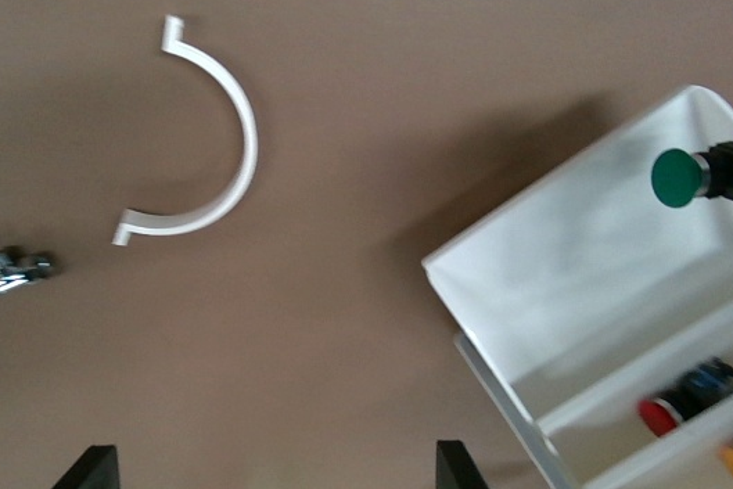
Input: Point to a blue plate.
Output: I can't spot any blue plate.
